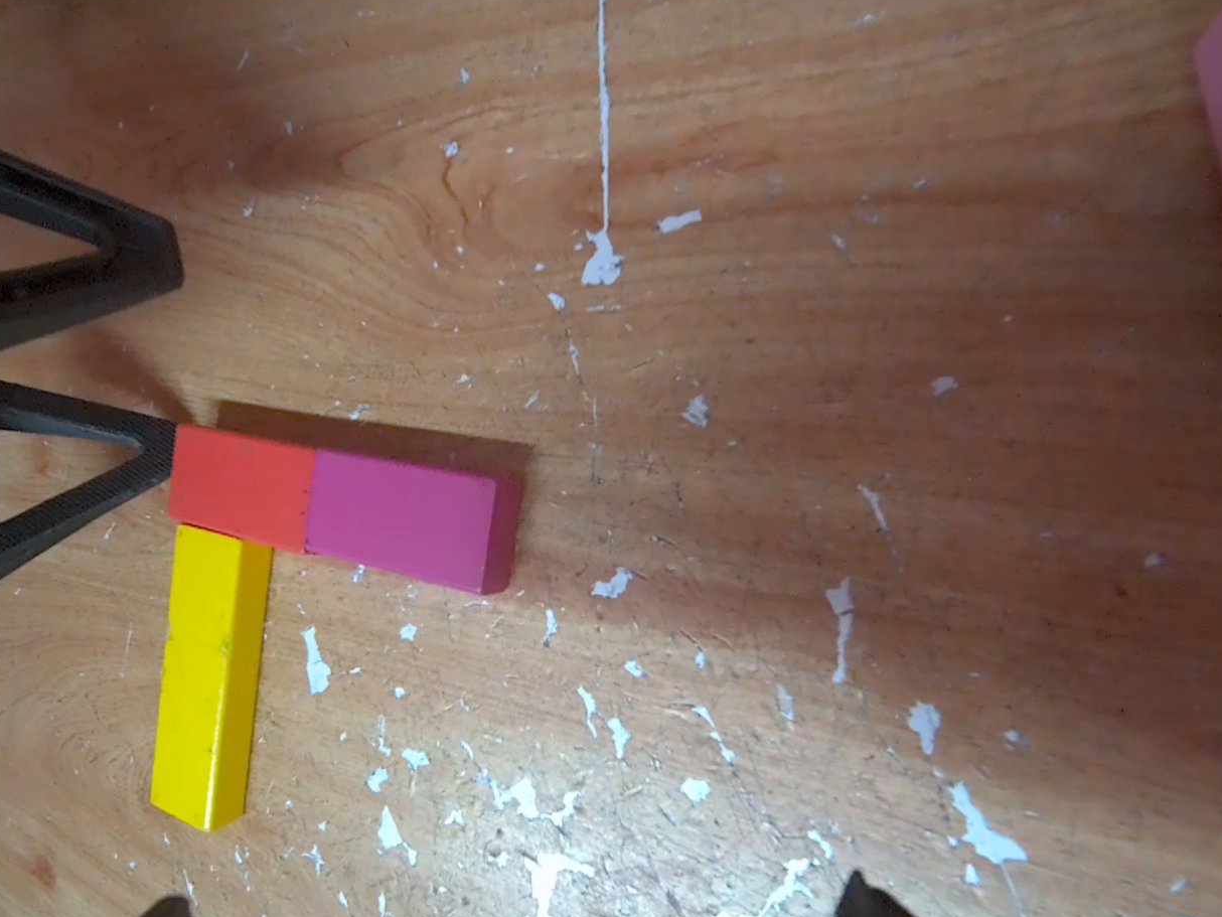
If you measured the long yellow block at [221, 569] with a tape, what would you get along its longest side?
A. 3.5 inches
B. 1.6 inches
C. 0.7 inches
A
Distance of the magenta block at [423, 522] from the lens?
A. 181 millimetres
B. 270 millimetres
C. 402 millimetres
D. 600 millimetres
A
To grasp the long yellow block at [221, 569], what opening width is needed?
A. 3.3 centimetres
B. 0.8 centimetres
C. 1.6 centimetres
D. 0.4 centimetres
A
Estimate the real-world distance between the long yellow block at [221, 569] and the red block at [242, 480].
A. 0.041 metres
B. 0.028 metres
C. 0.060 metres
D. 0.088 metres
B
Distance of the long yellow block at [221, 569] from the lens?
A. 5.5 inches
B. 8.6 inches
B
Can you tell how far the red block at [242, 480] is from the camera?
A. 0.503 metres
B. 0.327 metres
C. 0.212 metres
C
